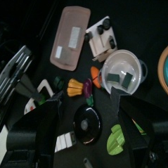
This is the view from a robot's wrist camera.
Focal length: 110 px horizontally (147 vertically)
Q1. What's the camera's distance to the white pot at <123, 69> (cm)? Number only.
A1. 38

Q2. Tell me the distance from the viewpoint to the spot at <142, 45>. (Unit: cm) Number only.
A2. 38

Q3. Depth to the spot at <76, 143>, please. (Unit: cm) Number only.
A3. 43

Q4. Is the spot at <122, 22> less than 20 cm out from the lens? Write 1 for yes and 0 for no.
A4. 0

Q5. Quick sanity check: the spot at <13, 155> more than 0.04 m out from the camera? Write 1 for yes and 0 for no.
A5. 1

